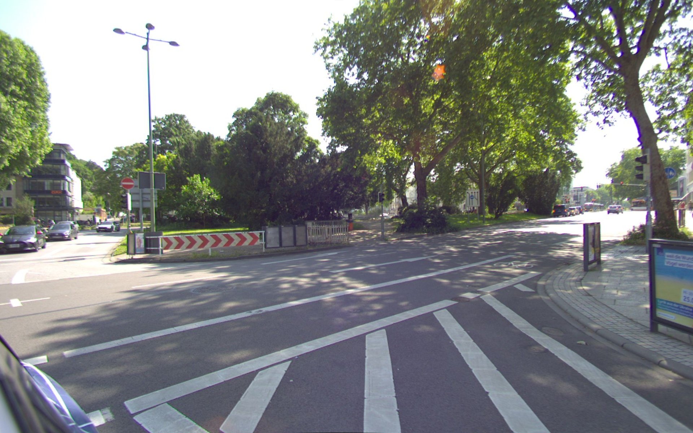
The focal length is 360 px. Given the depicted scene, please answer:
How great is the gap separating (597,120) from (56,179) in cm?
9682

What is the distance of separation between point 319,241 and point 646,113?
15799 millimetres

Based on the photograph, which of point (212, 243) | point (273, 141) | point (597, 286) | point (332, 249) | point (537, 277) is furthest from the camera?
point (273, 141)

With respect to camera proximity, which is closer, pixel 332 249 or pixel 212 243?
pixel 212 243

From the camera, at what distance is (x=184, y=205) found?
1621 inches

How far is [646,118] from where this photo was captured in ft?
49.0

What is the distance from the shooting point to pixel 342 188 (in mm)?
28996

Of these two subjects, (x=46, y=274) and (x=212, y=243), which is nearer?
(x=46, y=274)

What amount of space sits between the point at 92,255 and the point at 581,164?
4727 cm

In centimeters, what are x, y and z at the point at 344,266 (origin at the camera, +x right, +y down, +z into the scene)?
(10, 140, 1005)

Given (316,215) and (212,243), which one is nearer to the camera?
(212,243)

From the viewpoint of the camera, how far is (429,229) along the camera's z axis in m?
24.8

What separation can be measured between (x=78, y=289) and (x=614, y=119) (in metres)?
25.2

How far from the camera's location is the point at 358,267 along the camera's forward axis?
9770 millimetres

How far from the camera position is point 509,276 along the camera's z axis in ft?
27.4

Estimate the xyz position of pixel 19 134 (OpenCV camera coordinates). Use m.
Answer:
(-44.50, -10.87, 49.86)

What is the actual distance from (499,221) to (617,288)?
3723cm

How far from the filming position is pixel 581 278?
7720mm

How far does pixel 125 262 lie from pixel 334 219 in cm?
1793

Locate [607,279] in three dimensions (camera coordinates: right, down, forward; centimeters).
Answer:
(547, 128, 739)

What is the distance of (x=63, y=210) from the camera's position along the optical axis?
262 ft

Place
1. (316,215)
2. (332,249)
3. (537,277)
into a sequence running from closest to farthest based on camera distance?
(537,277) < (332,249) < (316,215)

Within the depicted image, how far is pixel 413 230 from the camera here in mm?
25316
